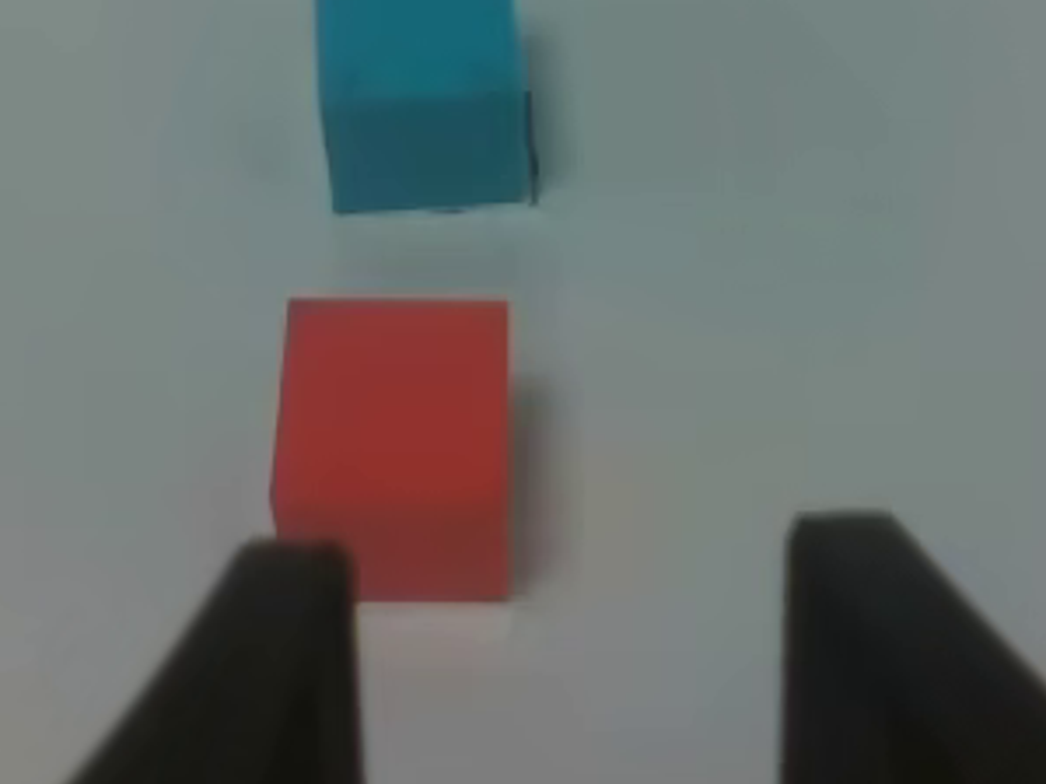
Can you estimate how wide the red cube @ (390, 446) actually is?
0.041m.
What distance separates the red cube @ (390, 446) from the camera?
0.366m.
